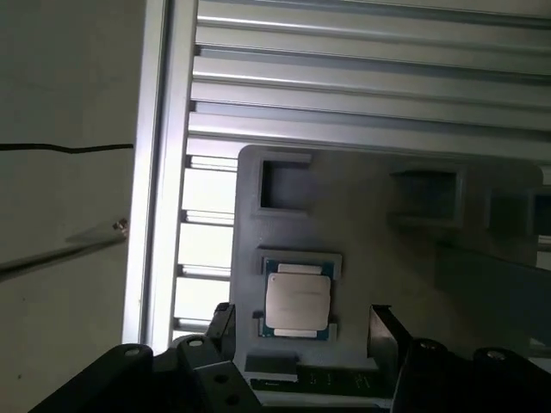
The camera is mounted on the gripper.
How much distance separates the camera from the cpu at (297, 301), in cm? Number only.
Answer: 22.6
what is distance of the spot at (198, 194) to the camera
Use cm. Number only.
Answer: 24.5
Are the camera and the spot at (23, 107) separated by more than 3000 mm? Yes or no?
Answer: no
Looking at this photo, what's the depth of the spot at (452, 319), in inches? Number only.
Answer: 9.5
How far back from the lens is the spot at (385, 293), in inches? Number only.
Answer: 9.5
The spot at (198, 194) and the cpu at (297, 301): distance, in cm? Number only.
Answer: 10.2
